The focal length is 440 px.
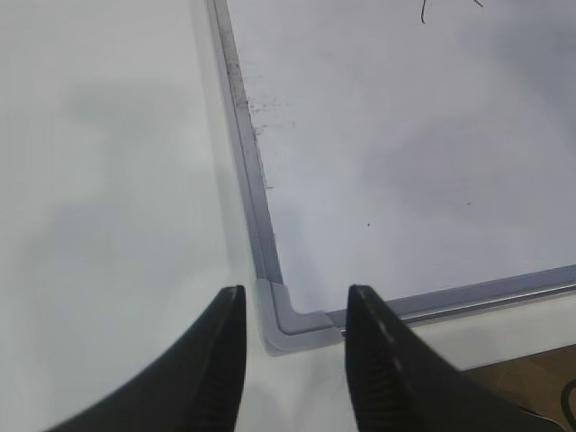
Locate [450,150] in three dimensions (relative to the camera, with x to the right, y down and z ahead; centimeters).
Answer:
(12.4, -3.9, 34.1)

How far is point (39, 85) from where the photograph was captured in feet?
1.175

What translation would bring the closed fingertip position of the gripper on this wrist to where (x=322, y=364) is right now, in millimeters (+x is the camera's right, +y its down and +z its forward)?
(19, 67, 158)

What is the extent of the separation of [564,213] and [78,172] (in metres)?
0.354

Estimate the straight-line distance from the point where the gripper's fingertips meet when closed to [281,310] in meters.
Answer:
0.167

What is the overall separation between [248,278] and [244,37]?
0.210 metres

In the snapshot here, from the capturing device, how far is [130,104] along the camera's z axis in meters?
0.354

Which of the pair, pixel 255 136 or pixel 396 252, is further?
pixel 255 136

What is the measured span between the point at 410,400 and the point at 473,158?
30.3 centimetres

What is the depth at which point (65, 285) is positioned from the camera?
29.1 centimetres

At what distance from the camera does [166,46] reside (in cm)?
38.0

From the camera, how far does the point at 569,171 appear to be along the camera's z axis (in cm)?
33.7

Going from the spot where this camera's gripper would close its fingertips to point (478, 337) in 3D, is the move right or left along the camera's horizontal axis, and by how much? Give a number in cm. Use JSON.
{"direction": "right", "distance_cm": 12.0}

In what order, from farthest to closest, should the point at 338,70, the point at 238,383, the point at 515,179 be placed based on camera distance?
1. the point at 338,70
2. the point at 515,179
3. the point at 238,383

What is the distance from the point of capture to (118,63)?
37.1 cm

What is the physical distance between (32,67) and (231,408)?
1.196 feet

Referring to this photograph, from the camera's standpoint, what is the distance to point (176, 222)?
12.32 inches

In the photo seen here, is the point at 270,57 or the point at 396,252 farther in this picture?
the point at 270,57

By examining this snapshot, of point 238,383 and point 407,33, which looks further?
point 407,33

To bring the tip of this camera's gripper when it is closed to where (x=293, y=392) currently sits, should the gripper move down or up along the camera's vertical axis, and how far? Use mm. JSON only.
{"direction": "down", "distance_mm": 81}

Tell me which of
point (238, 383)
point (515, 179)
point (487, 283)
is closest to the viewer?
point (238, 383)

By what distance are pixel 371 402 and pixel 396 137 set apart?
277 millimetres

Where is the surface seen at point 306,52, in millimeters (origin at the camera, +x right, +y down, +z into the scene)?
(16, -126, 377)

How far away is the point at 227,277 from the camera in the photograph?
298 millimetres

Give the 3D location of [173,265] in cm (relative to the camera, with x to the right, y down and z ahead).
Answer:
(-7.8, 4.4, 30.0)

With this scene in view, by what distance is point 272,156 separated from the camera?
333 millimetres

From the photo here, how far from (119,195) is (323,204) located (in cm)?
14.7
